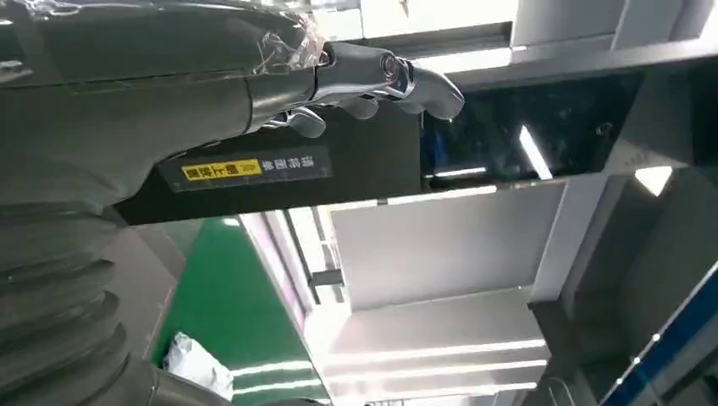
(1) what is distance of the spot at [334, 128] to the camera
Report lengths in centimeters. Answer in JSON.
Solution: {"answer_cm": 40.6}
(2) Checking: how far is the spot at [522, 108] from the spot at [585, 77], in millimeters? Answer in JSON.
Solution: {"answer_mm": 64}
